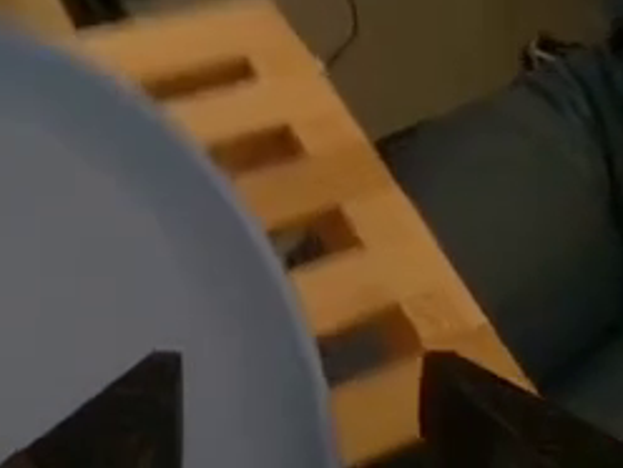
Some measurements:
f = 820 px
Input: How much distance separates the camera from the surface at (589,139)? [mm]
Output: approximately 558 mm
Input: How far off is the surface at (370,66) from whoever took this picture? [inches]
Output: approximately 67.0 in
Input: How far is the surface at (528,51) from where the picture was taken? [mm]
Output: approximately 1809 mm
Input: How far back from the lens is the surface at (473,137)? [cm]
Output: approximately 57.0 cm
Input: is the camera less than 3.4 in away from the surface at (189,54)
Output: no
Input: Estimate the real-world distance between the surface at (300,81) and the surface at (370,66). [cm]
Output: approximately 152.6 cm
